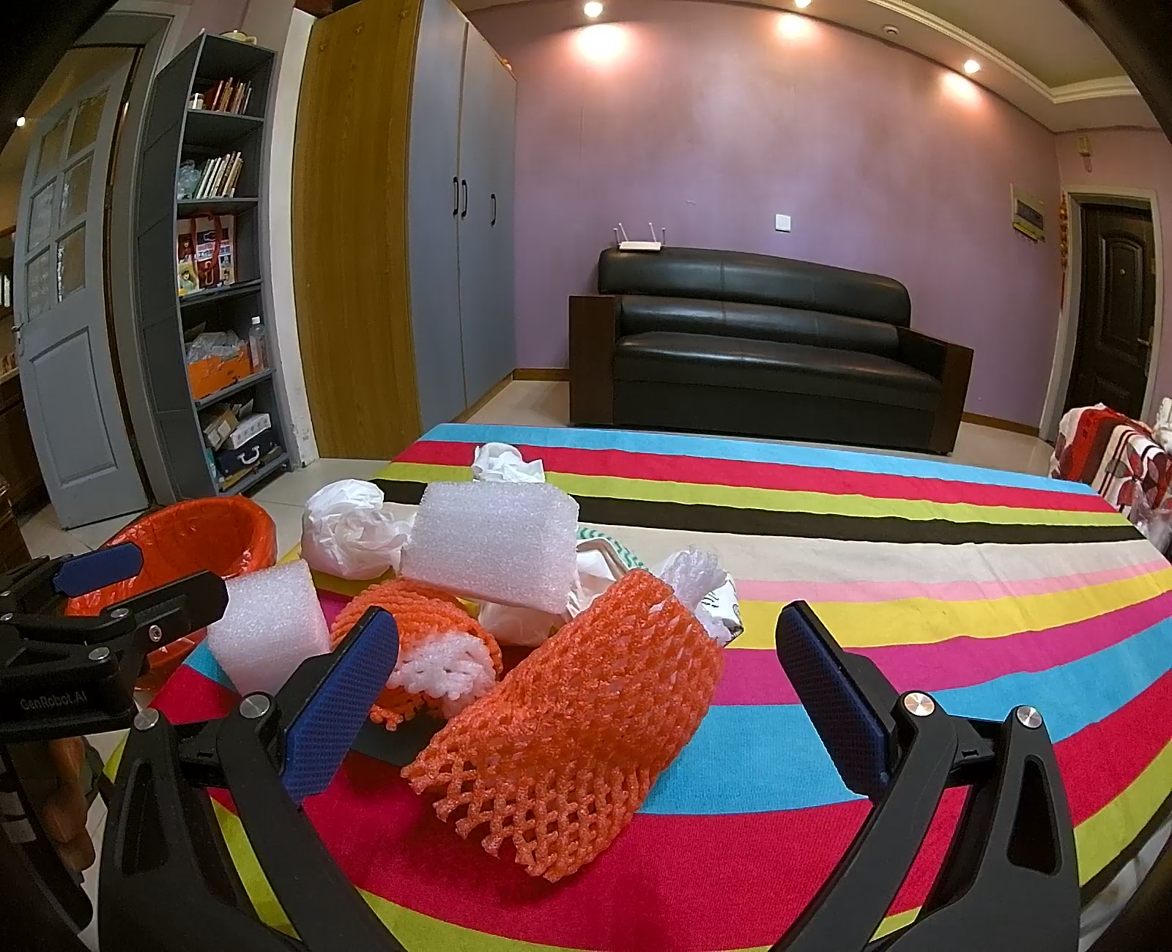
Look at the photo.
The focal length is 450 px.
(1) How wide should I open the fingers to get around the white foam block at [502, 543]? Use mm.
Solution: 54 mm
